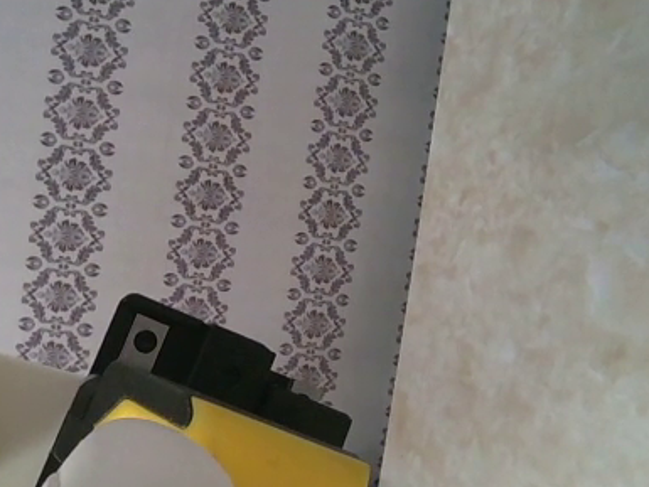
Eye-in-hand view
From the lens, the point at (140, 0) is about 65 cm away.
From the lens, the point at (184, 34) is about 67 cm away.
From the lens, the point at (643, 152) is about 44 cm away.
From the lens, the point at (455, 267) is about 61 cm away.
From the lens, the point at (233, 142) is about 69 cm away.
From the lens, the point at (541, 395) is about 48 cm away.
